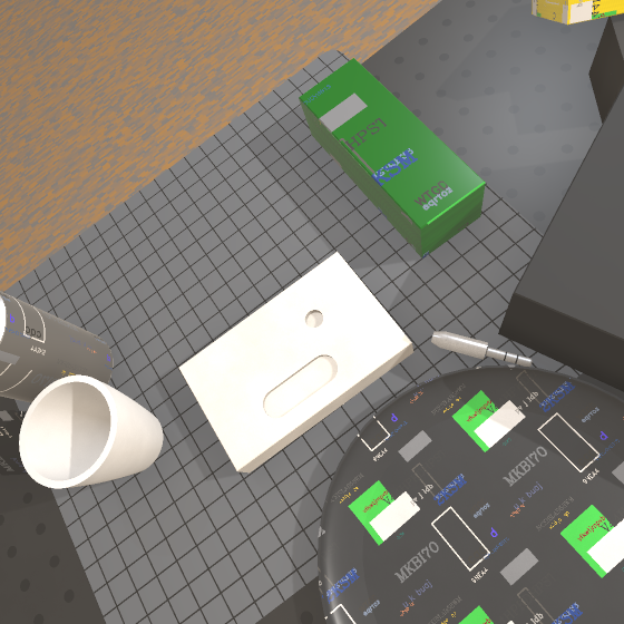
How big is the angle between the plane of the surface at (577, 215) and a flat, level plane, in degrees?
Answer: 0 deg
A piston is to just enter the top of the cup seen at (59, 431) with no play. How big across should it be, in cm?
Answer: 6.2 centimeters
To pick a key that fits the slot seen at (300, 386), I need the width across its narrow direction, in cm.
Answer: 2.1 centimeters
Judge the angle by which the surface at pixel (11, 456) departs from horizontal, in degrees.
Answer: 58 deg
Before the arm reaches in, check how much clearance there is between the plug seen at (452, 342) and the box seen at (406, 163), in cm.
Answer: 6.1 centimeters
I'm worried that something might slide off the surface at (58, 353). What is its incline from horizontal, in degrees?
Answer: 90 deg
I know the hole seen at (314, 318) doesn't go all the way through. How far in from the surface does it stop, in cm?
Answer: 0.6 centimeters
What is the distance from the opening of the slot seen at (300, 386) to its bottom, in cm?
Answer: 0.4 centimeters
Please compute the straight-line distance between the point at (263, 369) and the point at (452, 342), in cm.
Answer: 13.5 centimeters
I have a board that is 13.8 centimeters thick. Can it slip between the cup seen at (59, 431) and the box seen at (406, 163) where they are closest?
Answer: yes
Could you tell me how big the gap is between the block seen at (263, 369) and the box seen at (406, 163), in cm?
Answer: 5.0 centimeters
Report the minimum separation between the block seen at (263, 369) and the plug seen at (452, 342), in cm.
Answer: 1.4 centimeters
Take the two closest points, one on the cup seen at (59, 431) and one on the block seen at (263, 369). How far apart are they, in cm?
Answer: 3.6 centimeters
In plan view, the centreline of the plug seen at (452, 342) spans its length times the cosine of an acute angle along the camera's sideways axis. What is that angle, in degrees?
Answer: 20 deg
